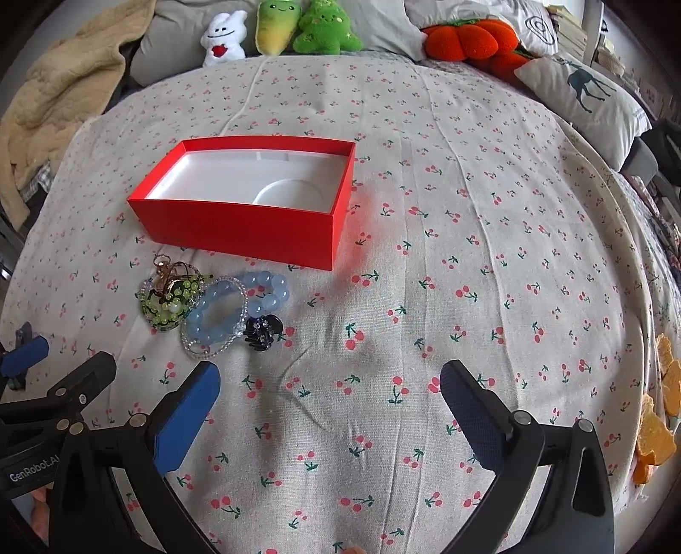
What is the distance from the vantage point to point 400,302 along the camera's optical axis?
0.18 metres

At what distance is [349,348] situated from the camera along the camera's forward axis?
0.17m

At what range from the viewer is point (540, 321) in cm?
17.2

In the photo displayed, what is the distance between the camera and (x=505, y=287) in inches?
7.33

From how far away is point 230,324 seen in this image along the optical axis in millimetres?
176

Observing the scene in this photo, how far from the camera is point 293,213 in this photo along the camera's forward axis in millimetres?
151

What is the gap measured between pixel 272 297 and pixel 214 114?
351 millimetres

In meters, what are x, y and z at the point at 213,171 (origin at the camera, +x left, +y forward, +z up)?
(0.111, 0.206, 0.107)

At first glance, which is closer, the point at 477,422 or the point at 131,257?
the point at 477,422

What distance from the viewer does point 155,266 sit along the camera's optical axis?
0.20 m

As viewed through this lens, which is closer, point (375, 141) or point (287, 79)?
point (375, 141)

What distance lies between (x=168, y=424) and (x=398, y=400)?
124mm

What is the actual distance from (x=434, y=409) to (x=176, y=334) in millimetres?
186

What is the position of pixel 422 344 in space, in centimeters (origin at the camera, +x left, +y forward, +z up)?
(-6.0, 16.6, -3.7)

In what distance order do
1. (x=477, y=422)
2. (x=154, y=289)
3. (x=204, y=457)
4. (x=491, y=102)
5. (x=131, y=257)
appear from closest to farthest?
(x=477, y=422), (x=204, y=457), (x=154, y=289), (x=131, y=257), (x=491, y=102)

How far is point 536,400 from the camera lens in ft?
0.45

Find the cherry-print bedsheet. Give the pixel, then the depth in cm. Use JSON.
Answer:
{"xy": [468, 256], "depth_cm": 20.0}

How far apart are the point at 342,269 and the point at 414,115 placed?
0.30m
